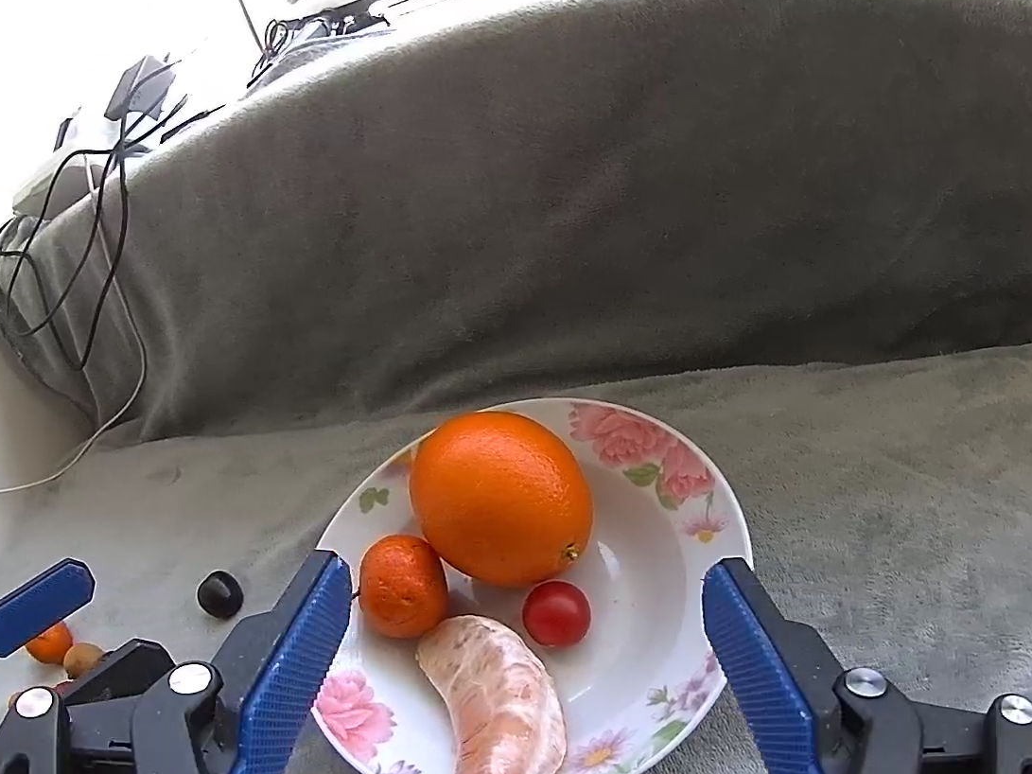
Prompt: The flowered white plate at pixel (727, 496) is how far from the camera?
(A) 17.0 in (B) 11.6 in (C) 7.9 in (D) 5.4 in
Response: C

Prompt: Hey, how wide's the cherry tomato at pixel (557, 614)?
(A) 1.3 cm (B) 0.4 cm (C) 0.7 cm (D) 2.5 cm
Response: D

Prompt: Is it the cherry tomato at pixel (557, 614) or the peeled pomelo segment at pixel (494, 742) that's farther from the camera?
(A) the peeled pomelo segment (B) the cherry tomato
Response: B

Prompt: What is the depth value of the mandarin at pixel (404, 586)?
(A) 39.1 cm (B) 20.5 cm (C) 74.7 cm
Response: B

